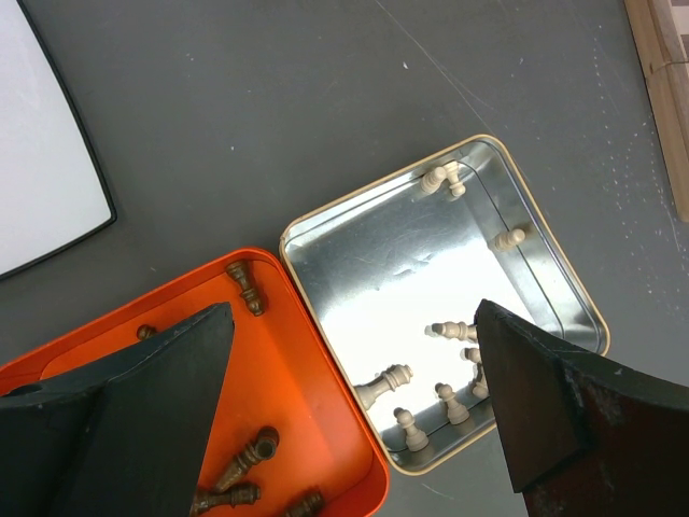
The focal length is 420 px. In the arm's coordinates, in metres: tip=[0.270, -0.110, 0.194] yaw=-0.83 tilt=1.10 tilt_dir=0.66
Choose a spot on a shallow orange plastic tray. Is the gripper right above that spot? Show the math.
Shallow orange plastic tray: pixel (283, 385)
Spot straight below the gripper: (327, 331)
Error right in the picture ≈ -0.028 m
Error up in the picture ≈ -0.035 m
Picture right, in the arm's axes = (cos(yaw), sin(yaw)) = (cos(-0.83), sin(-0.83)) = (0.675, -0.738)
Picture up, in the arm's axes = (-sin(yaw), cos(yaw)) = (0.738, 0.675)
Move = error right × picture right + error up × picture up = -0.028 × (0.675, -0.738) + (-0.035) × (0.738, 0.675) = (-0.045, -0.003) m
Target = tip + move = (0.270, -0.110) + (-0.045, -0.003) = (0.225, -0.113) m
Length of the move = √((-0.045)² + (-0.003)²) = 0.045 m
Lined up (within 0.02 m)? 0.045 ≥ 0.02, so no
